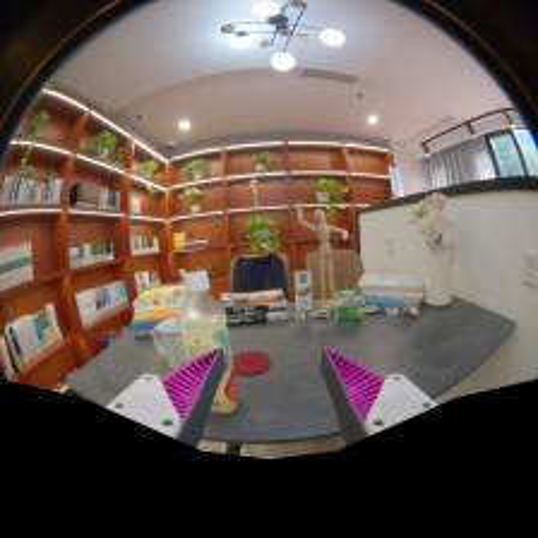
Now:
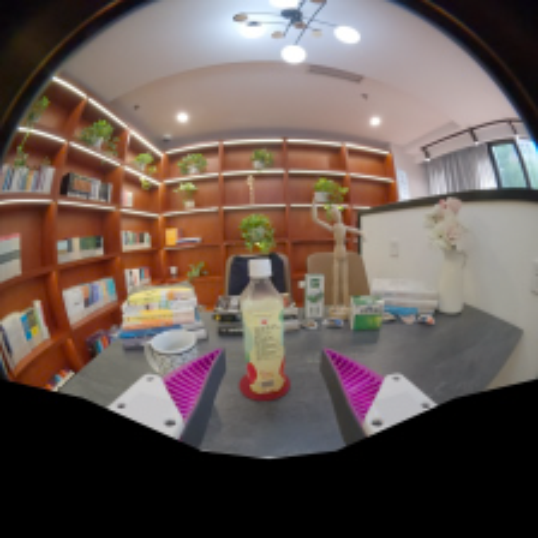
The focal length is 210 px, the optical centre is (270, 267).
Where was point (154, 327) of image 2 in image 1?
[162, 320]
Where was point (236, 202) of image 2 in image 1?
[241, 205]
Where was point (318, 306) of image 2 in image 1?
[306, 299]
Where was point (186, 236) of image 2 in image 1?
[193, 239]
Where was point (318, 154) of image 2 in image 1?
[318, 155]
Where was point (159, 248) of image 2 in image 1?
[168, 251]
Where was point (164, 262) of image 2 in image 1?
[173, 265]
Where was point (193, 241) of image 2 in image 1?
[200, 244]
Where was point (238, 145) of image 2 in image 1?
[241, 149]
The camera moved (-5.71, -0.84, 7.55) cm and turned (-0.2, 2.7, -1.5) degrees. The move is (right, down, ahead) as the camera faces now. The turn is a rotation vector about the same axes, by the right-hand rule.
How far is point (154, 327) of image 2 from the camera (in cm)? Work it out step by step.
In image 1: (162, 320)
Lens distortion: too large to triangulate
Depth by eye: about 45.7 cm
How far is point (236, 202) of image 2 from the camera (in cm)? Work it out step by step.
In image 1: (241, 205)
Lens distortion: small
With the camera's turn undone = (241, 205) rotated by (0.2, -2.7, 1.5) degrees = (232, 203)
Shift in x = 232 - 236 = -4 px, too small to triangulate
Depth by eye: about 254.2 cm
